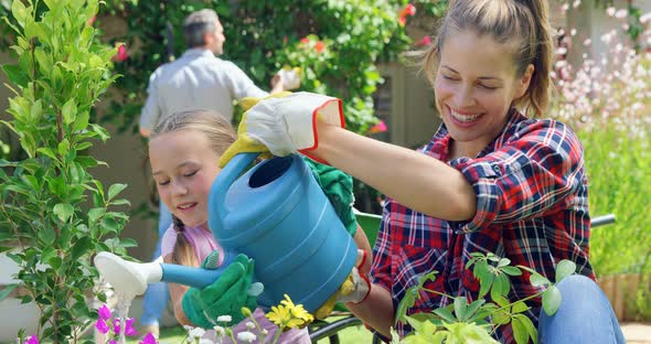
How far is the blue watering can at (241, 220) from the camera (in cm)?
171.6
